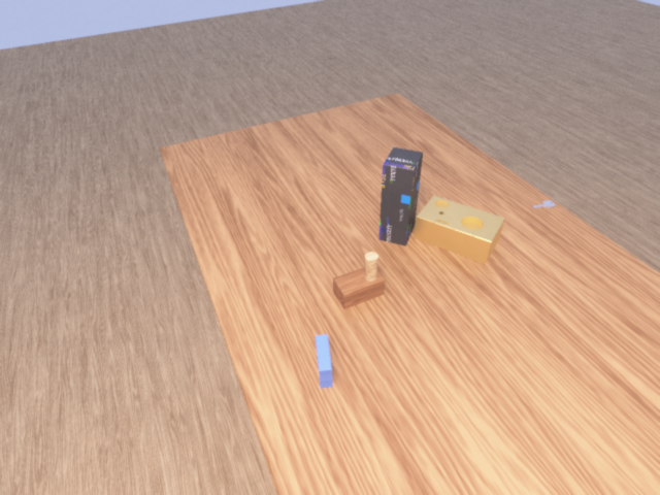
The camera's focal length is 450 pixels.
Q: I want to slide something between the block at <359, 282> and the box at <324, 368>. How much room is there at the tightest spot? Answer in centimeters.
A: ~7.8 cm
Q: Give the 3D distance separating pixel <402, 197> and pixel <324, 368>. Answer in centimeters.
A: ~29.7 cm
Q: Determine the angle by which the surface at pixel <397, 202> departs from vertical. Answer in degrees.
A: ~0 deg
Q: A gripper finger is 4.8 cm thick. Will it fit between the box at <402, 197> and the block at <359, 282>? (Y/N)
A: Y
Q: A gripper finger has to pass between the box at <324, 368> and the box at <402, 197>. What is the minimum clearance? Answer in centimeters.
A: ~24.2 cm
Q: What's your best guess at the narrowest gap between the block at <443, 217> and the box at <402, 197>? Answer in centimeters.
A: ~0.7 cm
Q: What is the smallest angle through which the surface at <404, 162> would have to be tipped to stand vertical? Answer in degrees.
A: ~89 deg
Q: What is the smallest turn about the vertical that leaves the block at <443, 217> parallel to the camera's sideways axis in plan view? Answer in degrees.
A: ~33 deg
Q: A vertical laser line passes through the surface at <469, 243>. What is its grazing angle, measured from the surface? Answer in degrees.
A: ~0 deg
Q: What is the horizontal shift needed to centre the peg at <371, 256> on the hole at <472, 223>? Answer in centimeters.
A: ~19.6 cm
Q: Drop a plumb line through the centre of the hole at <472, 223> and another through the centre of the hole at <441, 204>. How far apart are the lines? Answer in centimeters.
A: ~6.6 cm
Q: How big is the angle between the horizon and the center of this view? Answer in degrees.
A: ~42 deg
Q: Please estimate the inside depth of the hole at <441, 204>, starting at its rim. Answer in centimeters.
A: ~0.6 cm
